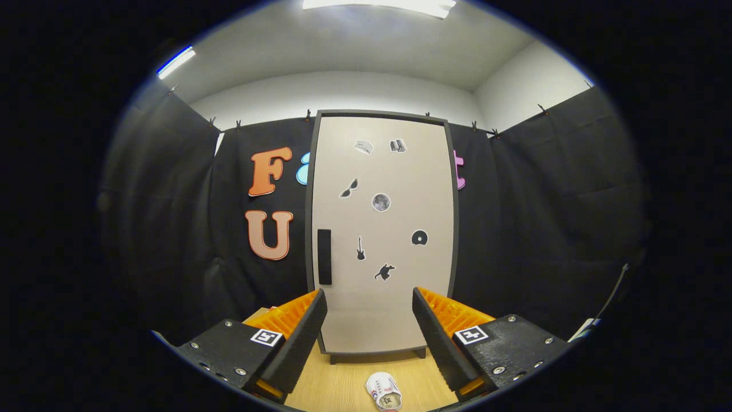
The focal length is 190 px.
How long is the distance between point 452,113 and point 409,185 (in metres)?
1.436

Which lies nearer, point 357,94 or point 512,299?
point 512,299

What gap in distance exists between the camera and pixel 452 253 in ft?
1.455

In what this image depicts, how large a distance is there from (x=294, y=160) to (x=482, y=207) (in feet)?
3.947

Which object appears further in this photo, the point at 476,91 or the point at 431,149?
the point at 476,91

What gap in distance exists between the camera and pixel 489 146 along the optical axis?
1065mm

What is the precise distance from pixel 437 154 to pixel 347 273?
1.361 feet

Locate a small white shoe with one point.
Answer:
(384,391)

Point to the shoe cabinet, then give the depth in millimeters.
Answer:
[382,228], 432 millimeters

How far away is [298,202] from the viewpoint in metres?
0.924

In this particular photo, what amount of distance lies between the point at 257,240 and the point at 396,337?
90.5 cm

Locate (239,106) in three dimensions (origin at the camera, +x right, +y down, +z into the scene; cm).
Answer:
(-111.0, -103.2, 102.3)

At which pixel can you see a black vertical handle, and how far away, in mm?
(325,257), 397 mm

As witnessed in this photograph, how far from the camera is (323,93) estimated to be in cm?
116.4

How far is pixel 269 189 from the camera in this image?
3.051ft

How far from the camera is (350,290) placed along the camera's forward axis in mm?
417

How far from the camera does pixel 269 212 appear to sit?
92.7cm

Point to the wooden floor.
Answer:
(343, 384)

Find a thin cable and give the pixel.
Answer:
(615, 291)

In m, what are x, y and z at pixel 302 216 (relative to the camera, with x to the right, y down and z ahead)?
(-0.354, 0.014, 0.919)

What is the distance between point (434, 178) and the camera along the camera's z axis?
1.476 ft

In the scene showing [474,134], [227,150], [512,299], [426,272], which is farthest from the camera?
[474,134]
